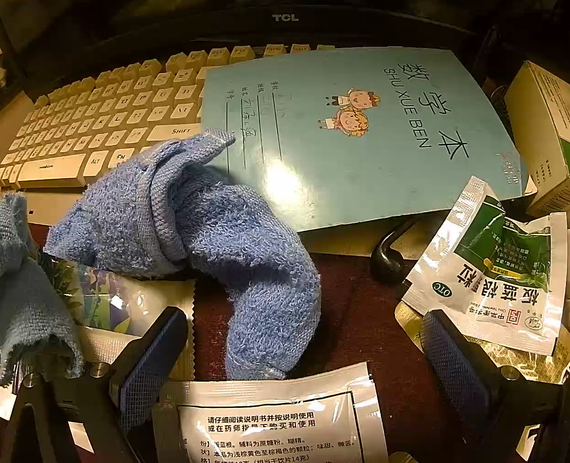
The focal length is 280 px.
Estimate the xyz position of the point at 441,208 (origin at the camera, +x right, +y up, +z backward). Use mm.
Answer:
(61, 9, -99)

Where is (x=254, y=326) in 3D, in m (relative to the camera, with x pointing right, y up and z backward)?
(-0.009, -0.027, -0.079)

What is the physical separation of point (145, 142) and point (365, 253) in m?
0.13

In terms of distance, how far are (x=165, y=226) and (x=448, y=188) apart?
0.11m

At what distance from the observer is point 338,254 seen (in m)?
0.11

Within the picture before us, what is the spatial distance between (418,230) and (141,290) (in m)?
0.11

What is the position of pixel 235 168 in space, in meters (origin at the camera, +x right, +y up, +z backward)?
(-0.021, 0.027, -0.118)

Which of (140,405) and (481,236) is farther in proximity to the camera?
(481,236)

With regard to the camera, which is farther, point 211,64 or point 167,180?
point 211,64

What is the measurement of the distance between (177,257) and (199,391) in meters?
0.04

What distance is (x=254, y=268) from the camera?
0.269 feet

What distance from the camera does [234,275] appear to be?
3.48 inches

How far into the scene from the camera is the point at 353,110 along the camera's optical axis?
0.12 metres

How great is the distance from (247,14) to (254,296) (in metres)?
0.18

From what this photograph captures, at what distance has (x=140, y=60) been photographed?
0.18 metres

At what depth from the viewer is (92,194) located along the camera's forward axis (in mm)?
91

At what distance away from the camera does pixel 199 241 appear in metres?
0.09

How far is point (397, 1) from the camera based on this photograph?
124mm

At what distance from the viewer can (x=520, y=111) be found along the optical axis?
0.11 meters

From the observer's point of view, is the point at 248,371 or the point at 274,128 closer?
the point at 248,371

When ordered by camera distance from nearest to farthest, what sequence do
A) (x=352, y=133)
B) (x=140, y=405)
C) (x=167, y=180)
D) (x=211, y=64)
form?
(x=140, y=405) → (x=167, y=180) → (x=352, y=133) → (x=211, y=64)

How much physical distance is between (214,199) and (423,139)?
92 millimetres

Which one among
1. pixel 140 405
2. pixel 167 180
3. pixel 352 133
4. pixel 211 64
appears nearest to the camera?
pixel 140 405
